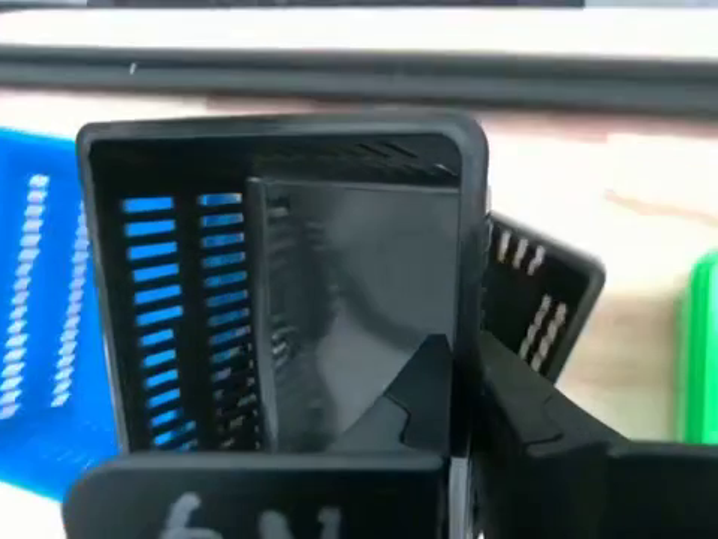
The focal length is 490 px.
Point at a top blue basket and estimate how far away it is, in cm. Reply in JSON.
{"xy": [30, 428], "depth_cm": 24.6}
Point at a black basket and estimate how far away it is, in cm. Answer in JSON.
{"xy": [286, 226], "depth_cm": 15.3}
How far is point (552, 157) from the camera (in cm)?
23.0
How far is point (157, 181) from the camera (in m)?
0.133
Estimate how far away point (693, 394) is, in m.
0.167
